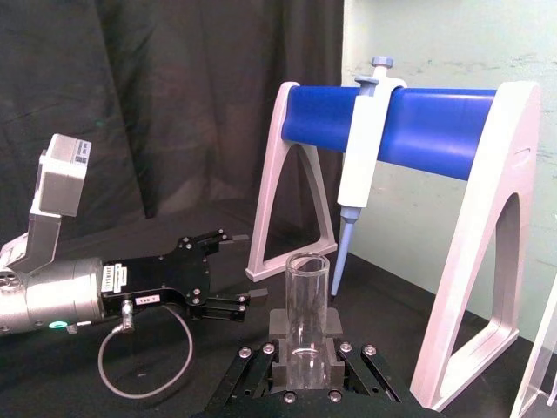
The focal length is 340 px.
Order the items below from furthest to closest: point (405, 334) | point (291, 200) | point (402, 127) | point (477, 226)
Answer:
point (291, 200), point (405, 334), point (402, 127), point (477, 226)

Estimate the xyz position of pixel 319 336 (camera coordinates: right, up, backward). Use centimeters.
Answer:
(1.8, -5.4, -14.7)

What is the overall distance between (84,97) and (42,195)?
18.66 inches

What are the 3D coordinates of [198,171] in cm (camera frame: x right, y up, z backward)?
(-18.4, 8.8, -79.9)

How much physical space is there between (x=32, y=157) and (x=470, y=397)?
72.0 cm

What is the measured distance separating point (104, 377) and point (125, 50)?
1.857ft

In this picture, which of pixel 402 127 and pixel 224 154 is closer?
pixel 402 127

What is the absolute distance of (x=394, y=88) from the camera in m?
0.32

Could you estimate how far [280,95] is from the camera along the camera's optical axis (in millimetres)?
461

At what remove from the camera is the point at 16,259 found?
0.840 feet

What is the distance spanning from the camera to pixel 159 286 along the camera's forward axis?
0.32 meters

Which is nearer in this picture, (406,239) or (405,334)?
(405,334)

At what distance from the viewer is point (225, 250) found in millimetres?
596

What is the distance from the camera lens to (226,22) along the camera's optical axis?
70.8 centimetres

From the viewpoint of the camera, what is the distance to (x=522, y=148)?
9.81 inches

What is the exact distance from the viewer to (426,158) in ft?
0.96

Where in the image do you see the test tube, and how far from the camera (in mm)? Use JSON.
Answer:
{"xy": [307, 305], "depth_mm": 143}

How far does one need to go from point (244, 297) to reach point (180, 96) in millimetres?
532
